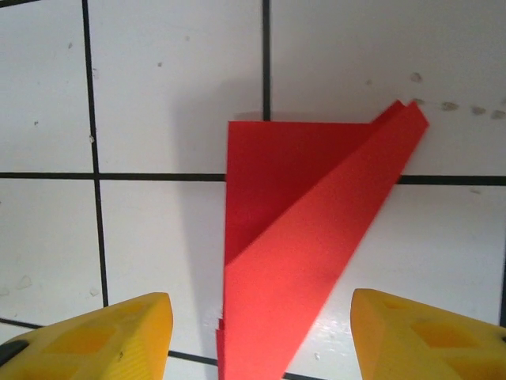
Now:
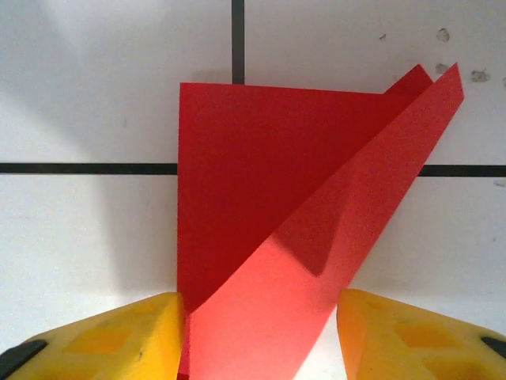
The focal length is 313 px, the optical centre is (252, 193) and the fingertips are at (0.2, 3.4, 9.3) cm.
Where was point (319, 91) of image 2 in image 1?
[322, 123]
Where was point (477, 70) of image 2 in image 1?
[448, 102]
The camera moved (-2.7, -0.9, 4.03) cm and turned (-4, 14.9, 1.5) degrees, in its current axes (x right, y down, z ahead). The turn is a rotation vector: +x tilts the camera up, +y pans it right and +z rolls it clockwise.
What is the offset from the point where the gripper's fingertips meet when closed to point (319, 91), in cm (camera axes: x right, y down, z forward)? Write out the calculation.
Same point in image 1: (322, 123)
Lens distortion: small
Without the rotation = (322, 123) rotated by (4, -14.9, -1.5) degrees = (238, 101)
Shift in x = 238 − 319 = -81 px
Pixels from centre = 238 − 252 = -14 px
Depth = (focal length × move right − pixels from centre × move ahead) ÷ shift = (313 × (-2.7) − (-14) × 4.03) ÷ (-81) = (-845.1 − (-56.42)) ÷ (-81) = -788.68 ÷ (-81) = 9.7 cm
Right of the camera = (x − centre x) × depth ÷ focal length = (319 − 252) × 9.7 ÷ 313 = 2.1 cm
Down from the camera = (y − centre y) × depth ÷ focal length = (91 − 193) × 9.7 ÷ 313 = -3.2 cm
Offset = (right, down, depth) − fingertips = (2.1, -3.2, 9.7) − (0.2, 3.4, 9.3) = (1.9, -6.6, 0.4) cm
Would the fingertips close on that exact spot? no
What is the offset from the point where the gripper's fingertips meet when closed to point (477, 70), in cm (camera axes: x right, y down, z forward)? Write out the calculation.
Same point in image 1: (448, 102)
Lens distortion: small
Without the rotation = (448, 102) rotated by (4, -14.9, -1.5) degrees = (349, 86)
Shift in x = 349 − 477 = -128 px
Pixels from centre = 349 − 252 = 97 px
Depth = (focal length × move right − pixels from centre × move ahead) ÷ shift = (313 × (-2.7) − 97 × 4.03) ÷ (-128) = (-845.1 − 390.91) ÷ (-128) = -1236.01 ÷ (-128) = 9.7 cm
Right of the camera = (x − centre x) × depth ÷ focal length = (477 − 252) × 9.7 ÷ 313 = 7.0 cm
Down from the camera = (y − centre y) × depth ÷ focal length = (70 − 193) × 9.7 ÷ 313 = -3.8 cm
Offset = (right, down, depth) − fingertips = (7.0, -3.8, 9.7) − (0.2, 3.4, 9.3) = (6.8, -7.2, 0.4) cm
Would the fingertips close on that exact spot? no
